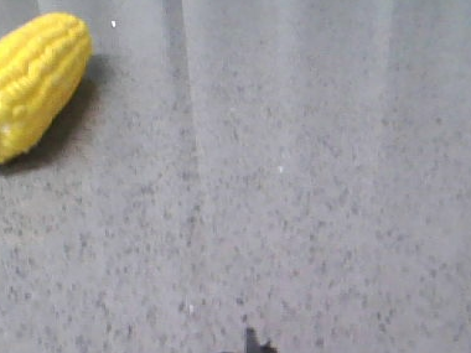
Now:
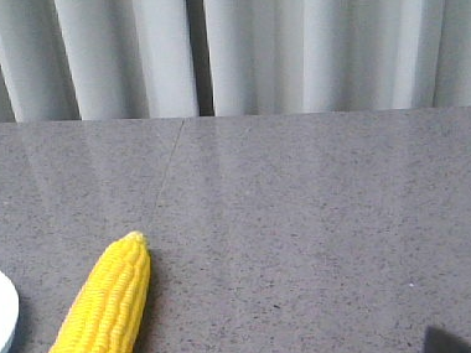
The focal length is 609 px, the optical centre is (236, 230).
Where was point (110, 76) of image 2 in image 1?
out of view
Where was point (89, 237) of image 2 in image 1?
hidden
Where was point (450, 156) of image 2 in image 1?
out of view
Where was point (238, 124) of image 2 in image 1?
out of view
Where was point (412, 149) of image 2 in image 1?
out of view
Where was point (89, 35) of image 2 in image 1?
out of view
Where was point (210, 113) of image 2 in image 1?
out of view
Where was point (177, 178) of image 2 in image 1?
[133, 10]
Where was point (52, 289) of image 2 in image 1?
out of view
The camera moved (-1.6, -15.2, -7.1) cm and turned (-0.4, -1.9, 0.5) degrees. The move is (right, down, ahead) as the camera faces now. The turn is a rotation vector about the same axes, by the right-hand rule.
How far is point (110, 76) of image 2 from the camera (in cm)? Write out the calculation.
Match in image 1: out of view, so can't triangulate
Depth ≈ 76.6 cm
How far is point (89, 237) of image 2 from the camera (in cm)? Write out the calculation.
Match in image 1: hidden, so can't triangulate
Depth ≈ 55.8 cm
